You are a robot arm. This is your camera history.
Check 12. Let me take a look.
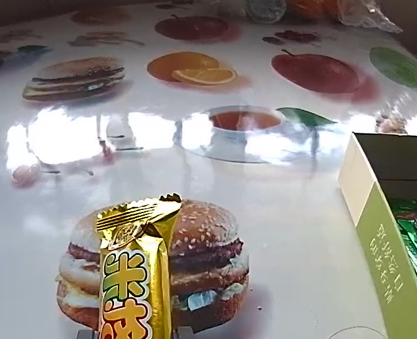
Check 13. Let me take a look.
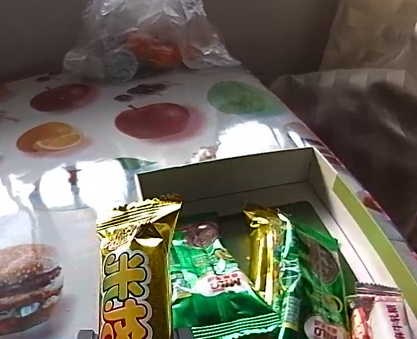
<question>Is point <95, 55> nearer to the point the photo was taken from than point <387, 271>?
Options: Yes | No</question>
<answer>No</answer>
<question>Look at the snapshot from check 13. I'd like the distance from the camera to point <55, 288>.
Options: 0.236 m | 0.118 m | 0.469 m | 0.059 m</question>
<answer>0.236 m</answer>
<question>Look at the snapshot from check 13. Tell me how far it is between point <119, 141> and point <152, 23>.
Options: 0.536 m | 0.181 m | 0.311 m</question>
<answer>0.181 m</answer>
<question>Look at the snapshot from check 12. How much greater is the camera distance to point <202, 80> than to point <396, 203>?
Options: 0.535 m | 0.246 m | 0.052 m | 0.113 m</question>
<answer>0.113 m</answer>
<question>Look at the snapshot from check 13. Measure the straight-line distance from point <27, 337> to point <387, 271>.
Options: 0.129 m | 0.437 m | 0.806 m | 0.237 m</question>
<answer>0.237 m</answer>
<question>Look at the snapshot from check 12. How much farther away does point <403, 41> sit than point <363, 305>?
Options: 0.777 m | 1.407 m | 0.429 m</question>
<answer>0.429 m</answer>
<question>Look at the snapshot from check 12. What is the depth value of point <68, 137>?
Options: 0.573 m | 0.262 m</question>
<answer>0.262 m</answer>
